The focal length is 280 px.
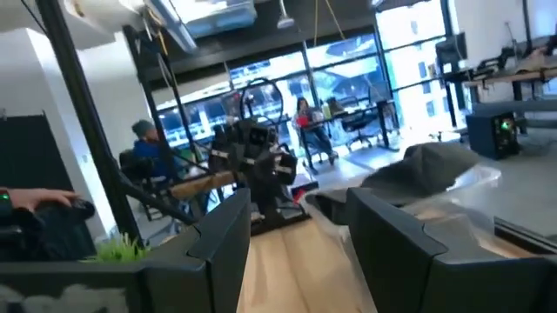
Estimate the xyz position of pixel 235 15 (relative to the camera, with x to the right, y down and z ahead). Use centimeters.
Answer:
(-68.0, -225.6, 448.3)

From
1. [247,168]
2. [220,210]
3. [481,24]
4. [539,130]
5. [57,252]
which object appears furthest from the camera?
[481,24]

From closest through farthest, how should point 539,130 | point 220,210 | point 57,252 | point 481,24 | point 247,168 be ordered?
point 220,210 < point 247,168 < point 57,252 < point 539,130 < point 481,24

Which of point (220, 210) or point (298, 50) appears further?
point (298, 50)

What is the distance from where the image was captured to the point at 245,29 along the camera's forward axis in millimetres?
4744

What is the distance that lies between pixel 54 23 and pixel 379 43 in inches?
204.69

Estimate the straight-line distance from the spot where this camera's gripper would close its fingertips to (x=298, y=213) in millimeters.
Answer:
704

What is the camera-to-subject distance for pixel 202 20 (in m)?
4.437

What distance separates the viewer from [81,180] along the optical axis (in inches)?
134.09

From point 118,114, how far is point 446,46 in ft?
17.112

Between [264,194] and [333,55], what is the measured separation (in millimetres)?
4712

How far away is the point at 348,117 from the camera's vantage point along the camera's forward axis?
16.717 ft

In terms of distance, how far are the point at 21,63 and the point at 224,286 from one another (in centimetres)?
439.9

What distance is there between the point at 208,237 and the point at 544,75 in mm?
4169

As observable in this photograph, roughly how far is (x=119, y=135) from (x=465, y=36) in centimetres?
550.2

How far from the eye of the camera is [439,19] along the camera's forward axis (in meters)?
4.915

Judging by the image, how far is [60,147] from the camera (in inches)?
131.63

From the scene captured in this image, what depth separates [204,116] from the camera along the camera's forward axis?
461.2cm

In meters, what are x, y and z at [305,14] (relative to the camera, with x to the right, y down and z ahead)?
(0.459, -2.439, 4.818)

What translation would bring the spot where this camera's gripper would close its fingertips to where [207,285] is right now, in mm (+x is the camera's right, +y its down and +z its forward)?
(-25, 8, -51)

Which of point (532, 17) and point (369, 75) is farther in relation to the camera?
point (369, 75)

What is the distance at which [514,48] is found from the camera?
3.953 meters

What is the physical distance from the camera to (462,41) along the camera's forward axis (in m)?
4.465

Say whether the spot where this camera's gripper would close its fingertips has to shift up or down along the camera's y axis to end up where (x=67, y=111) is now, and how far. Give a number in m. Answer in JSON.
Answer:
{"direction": "up", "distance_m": 0.571}

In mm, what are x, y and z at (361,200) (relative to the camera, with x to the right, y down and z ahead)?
(27, 14, 91)

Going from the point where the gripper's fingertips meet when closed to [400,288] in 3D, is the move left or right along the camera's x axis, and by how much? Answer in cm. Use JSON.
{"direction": "right", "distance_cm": 2.0}

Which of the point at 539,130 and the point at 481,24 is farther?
the point at 481,24
